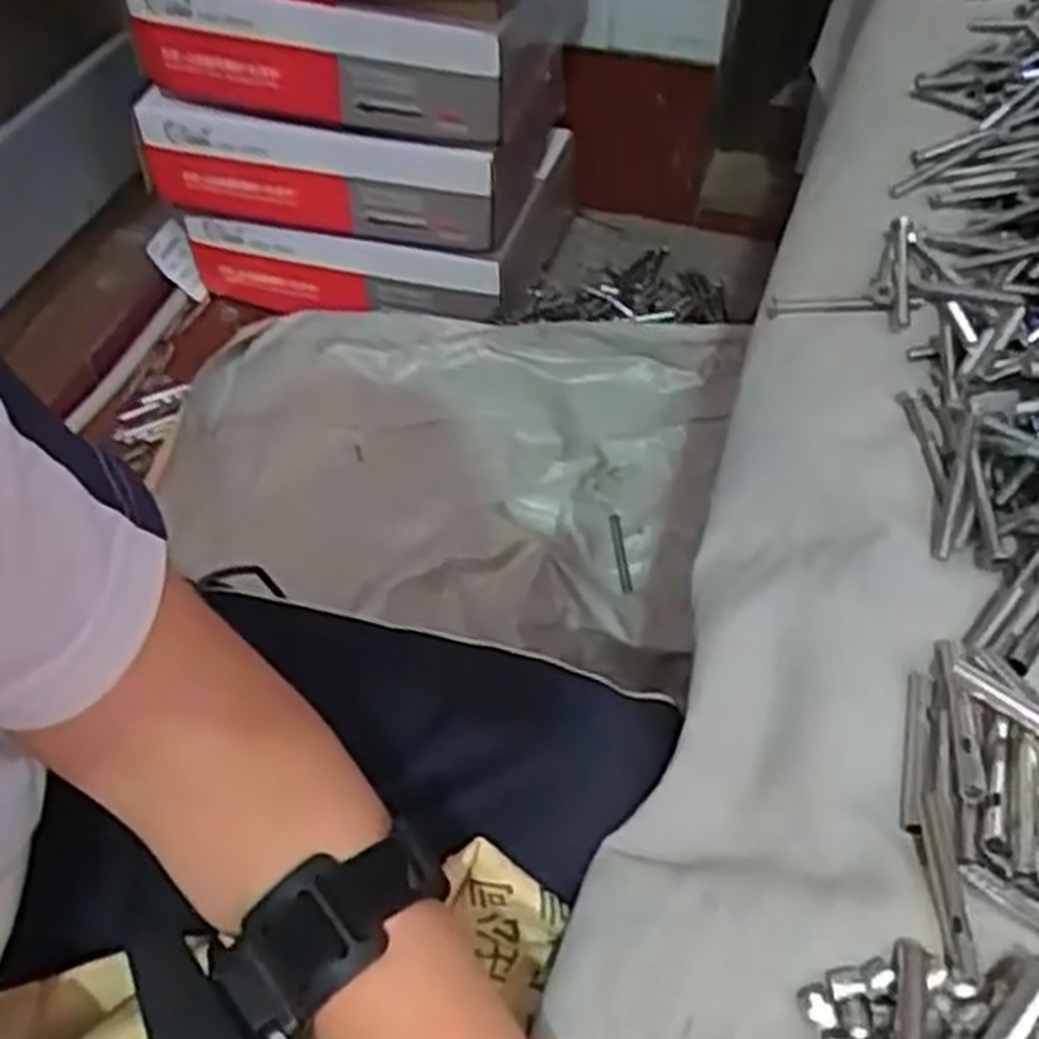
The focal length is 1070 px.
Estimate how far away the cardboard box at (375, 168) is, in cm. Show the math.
Edges: (136, 128), (562, 106)
Real size ≈ 44.5 cm
Apparent size = √((562 − 136)² + (128 − 106)²) = 427 px
Distance = focal length × real size / apparent size = 1070 × 44.5 / 427 = 111.5 cm
